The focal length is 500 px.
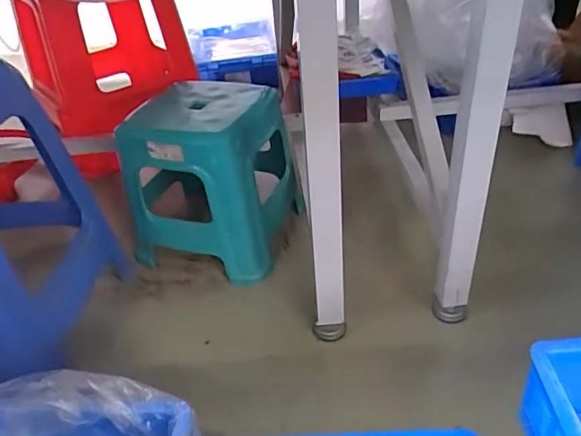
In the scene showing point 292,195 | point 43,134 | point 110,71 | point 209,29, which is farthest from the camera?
point 209,29

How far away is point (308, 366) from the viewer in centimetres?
76.4

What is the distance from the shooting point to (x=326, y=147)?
23.27 inches

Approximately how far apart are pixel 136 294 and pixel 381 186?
0.565 meters

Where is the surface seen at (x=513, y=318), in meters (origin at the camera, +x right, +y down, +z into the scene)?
(0.340, 0.154, 0.768)

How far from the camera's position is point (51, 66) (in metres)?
1.296

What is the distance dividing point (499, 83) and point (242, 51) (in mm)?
1131

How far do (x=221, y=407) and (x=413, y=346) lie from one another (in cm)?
30.2

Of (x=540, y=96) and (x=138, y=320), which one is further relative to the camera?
(x=540, y=96)

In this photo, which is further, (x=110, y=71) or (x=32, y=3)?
(x=110, y=71)

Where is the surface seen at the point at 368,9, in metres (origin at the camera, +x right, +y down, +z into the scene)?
(0.209, -0.558, 1.347)

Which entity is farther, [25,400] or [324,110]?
[25,400]

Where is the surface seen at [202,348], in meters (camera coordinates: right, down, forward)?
(-0.142, 0.210, 0.810)

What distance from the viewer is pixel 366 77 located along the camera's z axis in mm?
1084

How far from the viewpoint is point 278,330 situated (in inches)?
32.21

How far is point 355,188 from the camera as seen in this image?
1184mm

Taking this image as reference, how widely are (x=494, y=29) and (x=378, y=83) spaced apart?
58.6cm

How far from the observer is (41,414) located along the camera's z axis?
601 millimetres

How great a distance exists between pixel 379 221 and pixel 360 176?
0.162 meters

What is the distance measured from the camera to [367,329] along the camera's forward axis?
798 mm

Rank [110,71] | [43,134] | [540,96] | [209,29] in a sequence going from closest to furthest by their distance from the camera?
[43,134] < [540,96] < [110,71] < [209,29]

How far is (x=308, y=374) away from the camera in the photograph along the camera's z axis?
29.78 inches

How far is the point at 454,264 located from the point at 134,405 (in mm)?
463
